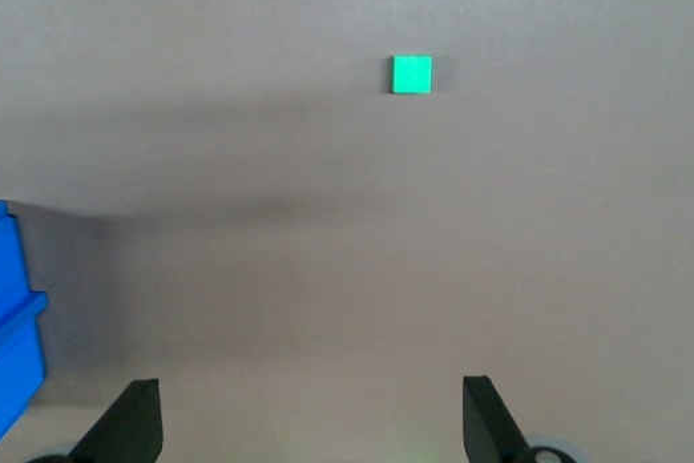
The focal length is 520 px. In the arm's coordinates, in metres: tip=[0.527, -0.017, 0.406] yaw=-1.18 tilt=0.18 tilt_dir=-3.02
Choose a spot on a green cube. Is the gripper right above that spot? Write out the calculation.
Green cube: at (412, 69)
Where the gripper would land: (349, 148)
Offset right in the image ~ 0.064 m
Offset up in the image ~ 0.082 m
Image right, in the arm's axes = (cos(yaw), sin(yaw)) = (cos(-1.18), sin(-1.18)) = (0.381, -0.925)
Image up, in the arm's axes = (-sin(yaw), cos(yaw)) = (0.925, 0.381)
Move = offset right * image right + offset up * image up = 0.064 * (0.381, -0.925) + 0.082 * (0.925, 0.381) = (0.100, -0.028) m
Goal = tip + move = (0.527, -0.017) + (0.100, -0.028) = (0.627, -0.045) m
Length of the move = sqrt(0.100**2 + (-0.028)**2) = 0.104 m
Lined up (within 0.02 m)? 0.104 >= 0.02, so no
